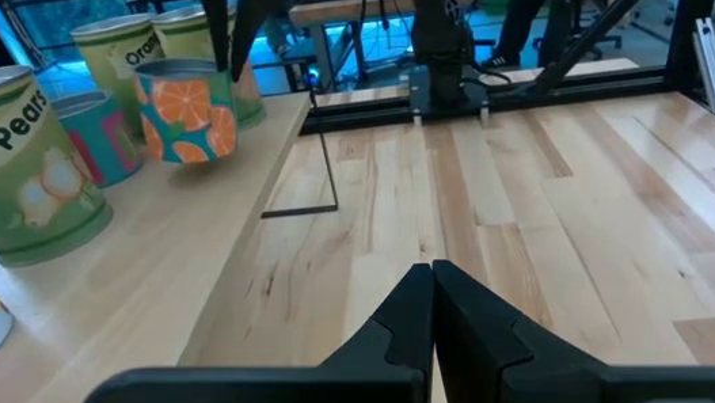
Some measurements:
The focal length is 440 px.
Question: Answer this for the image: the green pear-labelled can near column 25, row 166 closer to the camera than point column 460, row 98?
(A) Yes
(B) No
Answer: A

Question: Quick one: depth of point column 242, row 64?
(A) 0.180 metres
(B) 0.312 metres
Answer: B

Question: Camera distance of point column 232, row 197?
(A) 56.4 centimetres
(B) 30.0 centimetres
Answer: B

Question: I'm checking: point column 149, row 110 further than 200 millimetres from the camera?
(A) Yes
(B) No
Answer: A

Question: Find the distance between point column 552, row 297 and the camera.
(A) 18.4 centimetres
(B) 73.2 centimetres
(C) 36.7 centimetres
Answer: C

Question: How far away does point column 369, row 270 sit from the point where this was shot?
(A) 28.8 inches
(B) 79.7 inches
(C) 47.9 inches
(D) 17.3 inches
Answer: D

